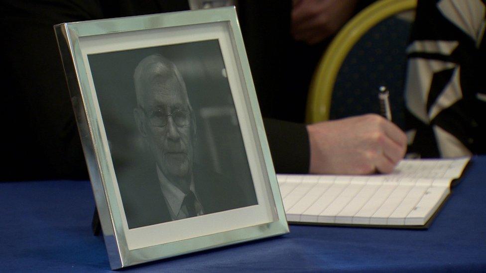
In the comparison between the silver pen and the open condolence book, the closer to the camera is the open condolence book.
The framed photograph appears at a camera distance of 97.4cm.
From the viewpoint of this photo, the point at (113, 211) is 91.8cm away.
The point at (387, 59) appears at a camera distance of 202.4cm.
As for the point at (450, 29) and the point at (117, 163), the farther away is the point at (450, 29).
